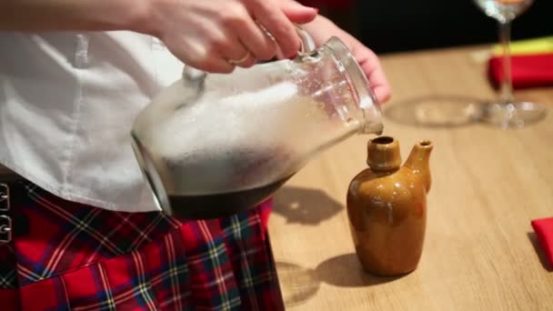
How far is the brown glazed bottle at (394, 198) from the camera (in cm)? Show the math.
Edges: (393, 137), (379, 276)
Real span: about 12.3 cm
Span in pixels = sqrt((393 - 379)^2 + (276 - 137)^2) = 140 px
Focal length: about 1130 px
Distance = focal length * real span / span in pixels = 1130 * 12.3 / 140 = 99.3 cm
